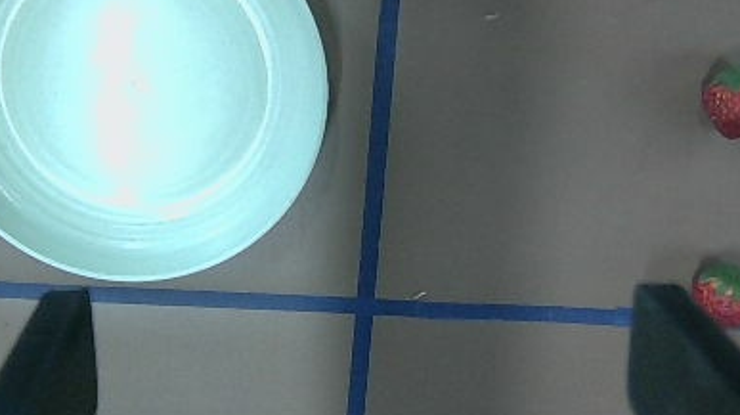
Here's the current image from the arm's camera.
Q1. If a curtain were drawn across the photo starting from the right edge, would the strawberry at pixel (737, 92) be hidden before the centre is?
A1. Yes.

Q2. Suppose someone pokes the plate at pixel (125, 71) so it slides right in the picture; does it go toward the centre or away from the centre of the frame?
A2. Toward the centre.

